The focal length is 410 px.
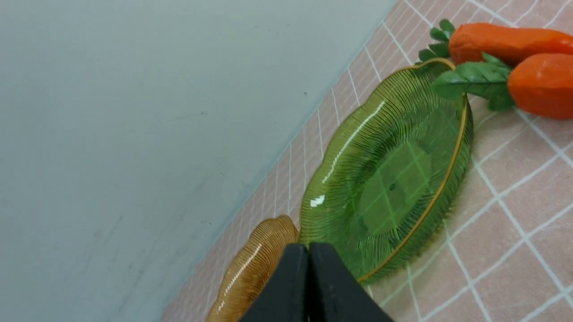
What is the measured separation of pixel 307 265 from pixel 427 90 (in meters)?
0.36

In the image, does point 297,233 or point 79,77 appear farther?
point 79,77

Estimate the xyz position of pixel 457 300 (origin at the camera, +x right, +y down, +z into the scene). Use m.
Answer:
(0.114, 0.093, 0.286)

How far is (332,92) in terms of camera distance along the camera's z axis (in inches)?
28.98

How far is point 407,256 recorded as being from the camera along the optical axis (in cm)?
31.9

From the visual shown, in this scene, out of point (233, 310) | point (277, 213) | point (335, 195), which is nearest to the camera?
point (335, 195)

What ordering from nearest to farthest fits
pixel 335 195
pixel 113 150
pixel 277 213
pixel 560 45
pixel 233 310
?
pixel 560 45 → pixel 335 195 → pixel 233 310 → pixel 277 213 → pixel 113 150

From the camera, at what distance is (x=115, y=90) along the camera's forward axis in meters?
0.73

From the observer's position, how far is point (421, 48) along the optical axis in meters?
0.52

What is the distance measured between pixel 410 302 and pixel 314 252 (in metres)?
0.25

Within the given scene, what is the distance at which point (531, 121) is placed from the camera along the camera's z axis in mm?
304

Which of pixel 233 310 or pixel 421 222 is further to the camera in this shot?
pixel 233 310

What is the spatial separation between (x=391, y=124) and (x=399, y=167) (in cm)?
6.3

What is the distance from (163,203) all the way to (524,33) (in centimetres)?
74.1

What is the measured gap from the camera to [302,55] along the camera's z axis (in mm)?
729

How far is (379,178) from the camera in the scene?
452 millimetres

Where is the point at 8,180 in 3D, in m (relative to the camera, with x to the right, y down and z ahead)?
(-0.559, 0.024, 0.795)

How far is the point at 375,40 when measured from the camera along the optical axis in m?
0.67

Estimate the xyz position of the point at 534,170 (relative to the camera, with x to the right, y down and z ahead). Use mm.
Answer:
(165, 2, 282)

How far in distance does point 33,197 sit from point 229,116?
0.43 m

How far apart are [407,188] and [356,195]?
3.41 inches

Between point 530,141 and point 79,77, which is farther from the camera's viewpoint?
point 79,77

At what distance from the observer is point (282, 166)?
0.79m
